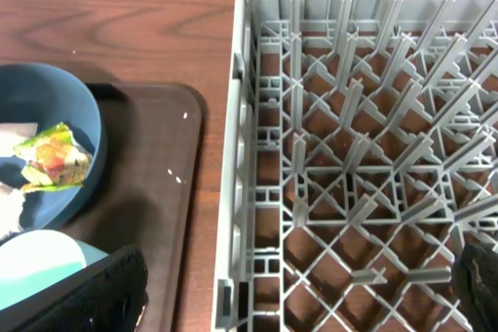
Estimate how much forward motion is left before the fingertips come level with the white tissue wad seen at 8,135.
Approximately 22.6 cm.
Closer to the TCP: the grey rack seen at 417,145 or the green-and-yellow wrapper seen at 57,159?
The closer one is the grey rack.
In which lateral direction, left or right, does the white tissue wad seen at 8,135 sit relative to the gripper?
Left, judging by the image.
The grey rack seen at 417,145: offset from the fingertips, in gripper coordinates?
The hand-frame displacement from the fingertips to the grey rack seen at 417,145 is 10.2 cm to the right, 3.4 cm down and 17.7 cm forward.
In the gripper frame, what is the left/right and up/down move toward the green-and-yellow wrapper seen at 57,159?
The gripper should go 24.3 cm to the left and 6.5 cm down.
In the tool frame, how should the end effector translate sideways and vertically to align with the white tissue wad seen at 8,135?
To center the white tissue wad seen at 8,135 on the tool axis, the gripper moves 29.6 cm to the left and 4.4 cm down.
